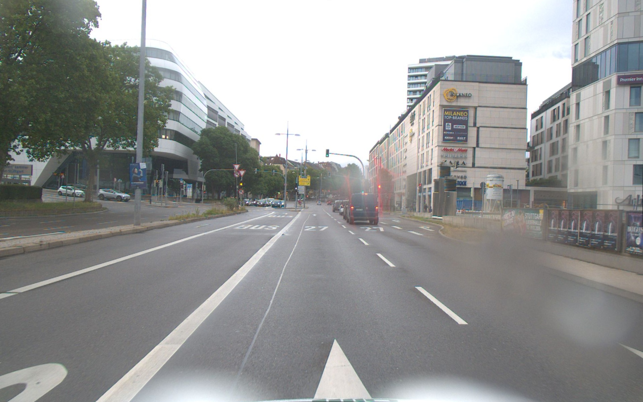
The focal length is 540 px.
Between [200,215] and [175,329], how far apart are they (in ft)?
110

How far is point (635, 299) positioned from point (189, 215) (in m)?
32.7

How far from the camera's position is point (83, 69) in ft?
112

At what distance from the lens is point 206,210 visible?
45.1m

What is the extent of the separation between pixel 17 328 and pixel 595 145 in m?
72.5

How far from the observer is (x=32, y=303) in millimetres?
8142

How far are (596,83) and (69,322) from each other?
73743 millimetres

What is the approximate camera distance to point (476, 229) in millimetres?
28580

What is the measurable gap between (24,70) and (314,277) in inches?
1204

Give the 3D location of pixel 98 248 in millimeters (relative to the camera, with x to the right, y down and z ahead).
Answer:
(-6891, 1448, 16362)

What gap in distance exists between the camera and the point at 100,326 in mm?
6692

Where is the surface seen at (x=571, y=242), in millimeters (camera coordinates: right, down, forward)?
(6492, 1116, 14351)

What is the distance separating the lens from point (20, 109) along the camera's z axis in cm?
3331

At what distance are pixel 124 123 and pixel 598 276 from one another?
161ft

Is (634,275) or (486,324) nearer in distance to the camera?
(486,324)

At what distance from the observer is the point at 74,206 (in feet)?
145

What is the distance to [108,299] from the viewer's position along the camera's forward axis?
8.40 m

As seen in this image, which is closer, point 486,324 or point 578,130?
point 486,324

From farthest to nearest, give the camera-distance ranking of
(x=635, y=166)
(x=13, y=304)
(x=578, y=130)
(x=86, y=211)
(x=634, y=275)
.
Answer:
(x=578, y=130) > (x=635, y=166) > (x=86, y=211) > (x=634, y=275) > (x=13, y=304)

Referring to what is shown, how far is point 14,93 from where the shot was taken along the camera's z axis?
3134 centimetres

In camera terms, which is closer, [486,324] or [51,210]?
[486,324]

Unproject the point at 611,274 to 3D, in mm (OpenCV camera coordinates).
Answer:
(5803, 1496, 11024)

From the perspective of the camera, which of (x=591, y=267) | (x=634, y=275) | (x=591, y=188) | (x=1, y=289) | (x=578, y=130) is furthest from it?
(x=578, y=130)
